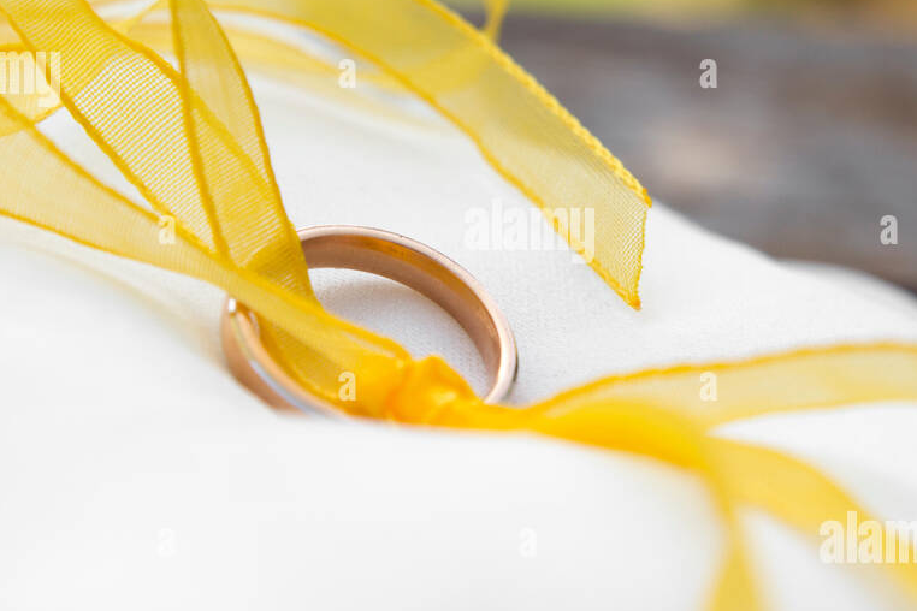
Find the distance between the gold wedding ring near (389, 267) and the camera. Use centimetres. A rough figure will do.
17 centimetres

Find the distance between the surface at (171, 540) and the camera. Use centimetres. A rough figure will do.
14 centimetres

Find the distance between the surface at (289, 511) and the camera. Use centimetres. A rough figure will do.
14 centimetres

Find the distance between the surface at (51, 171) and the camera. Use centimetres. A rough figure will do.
16 centimetres

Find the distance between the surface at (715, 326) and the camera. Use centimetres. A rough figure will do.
17 centimetres

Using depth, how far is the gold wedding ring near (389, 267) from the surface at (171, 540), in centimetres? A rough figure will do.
3 centimetres

